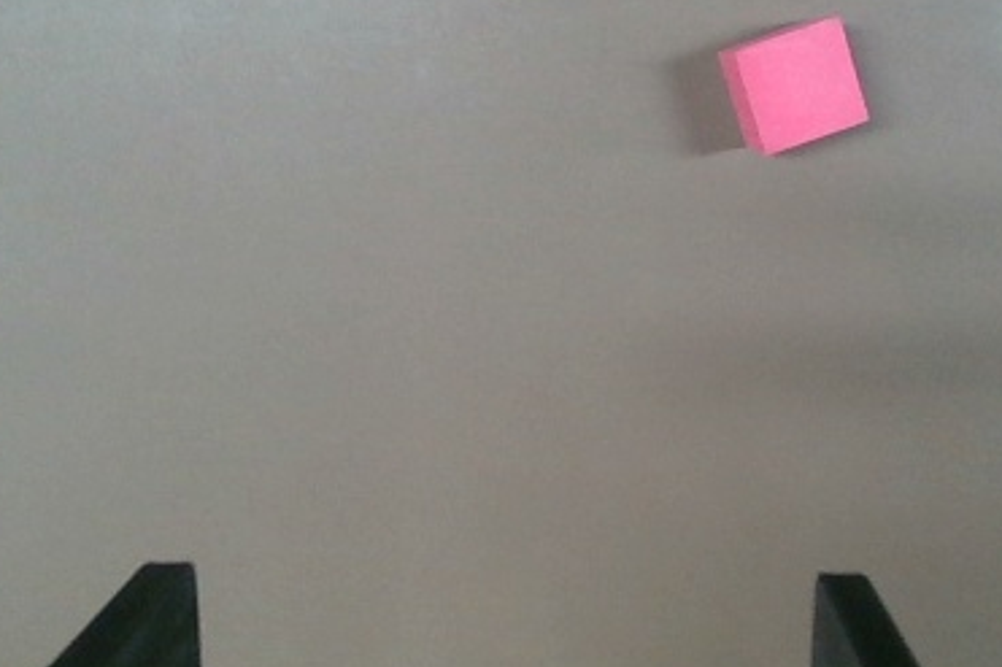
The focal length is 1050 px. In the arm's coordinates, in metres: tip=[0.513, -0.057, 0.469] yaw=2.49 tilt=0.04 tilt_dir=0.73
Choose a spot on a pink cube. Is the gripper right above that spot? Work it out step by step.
Pink cube: at (795, 90)
Where the gripper would land: (562, 240)
Gap right in the image ≈ 0.129 m
Gap up in the image ≈ 0.086 m
Image right, in the arm's axes = (cos(yaw), sin(yaw)) = (cos(2.49), sin(2.49)) = (-0.795, 0.606)
Image up, in the arm's axes = (-sin(yaw), cos(yaw)) = (-0.606, -0.795)
Move = gap right · image right + gap up · image up = 0.129 · (-0.795, 0.606) + 0.086 · (-0.606, -0.795) = (-0.155, 0.010) m
New position = tip + move = (0.513, -0.057) + (-0.155, 0.010) = (0.358, -0.047) m
Length of the move = √((-0.155)² + 0.010²) = 0.155 m
Lined up (within 0.02 m)? 0.155 ≥ 0.02, so no
